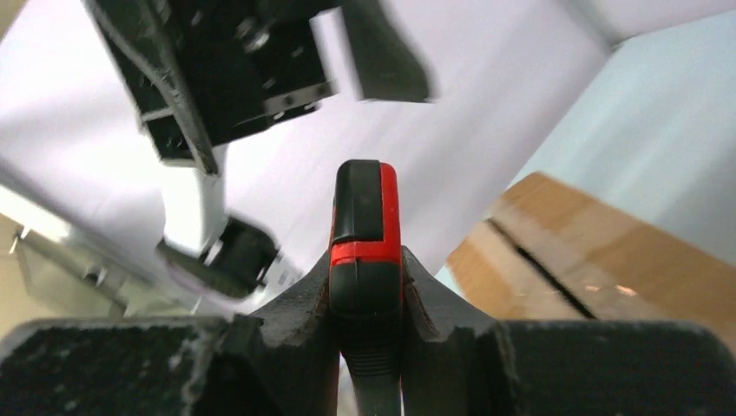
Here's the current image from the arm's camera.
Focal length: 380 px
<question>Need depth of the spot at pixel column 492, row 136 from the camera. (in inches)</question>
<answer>The z-distance from the camera to the spot at pixel column 492, row 136 is 33.5 in.</answer>
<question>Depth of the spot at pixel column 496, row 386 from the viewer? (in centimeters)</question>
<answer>In this image, the depth of the spot at pixel column 496, row 386 is roughly 3.9 cm.</answer>
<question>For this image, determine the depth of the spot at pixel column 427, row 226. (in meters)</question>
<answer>From the lens, the spot at pixel column 427, row 226 is about 0.875 m away.</answer>
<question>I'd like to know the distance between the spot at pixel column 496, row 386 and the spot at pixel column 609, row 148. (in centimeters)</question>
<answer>A string stretched from the spot at pixel column 496, row 386 to the spot at pixel column 609, row 148 would measure 72.6 cm.</answer>
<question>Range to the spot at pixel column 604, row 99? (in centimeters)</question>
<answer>The distance from the camera to the spot at pixel column 604, row 99 is 73.1 cm.</answer>
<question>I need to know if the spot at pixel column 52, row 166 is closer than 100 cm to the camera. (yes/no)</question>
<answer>Yes</answer>
